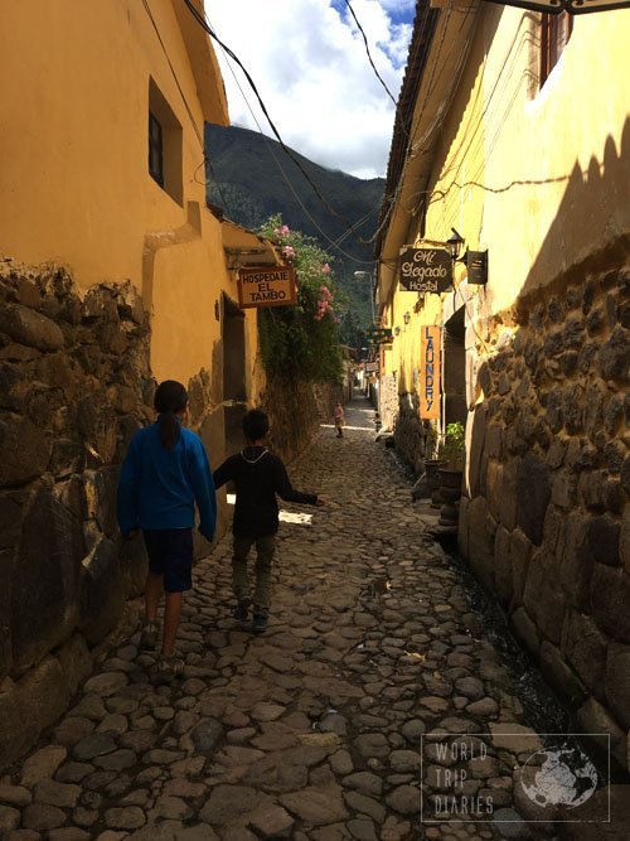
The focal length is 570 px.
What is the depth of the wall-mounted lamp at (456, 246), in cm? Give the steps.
Endpoints: (451, 228), (463, 256)
True size ~ 35.1 cm
Size in pixels = sqrt((463 - 451)**2 + (256 - 228)**2) = 30 px
Depth = focal length * true size / size in pixels = 570 * 35.1 / 30 = 666.9 cm
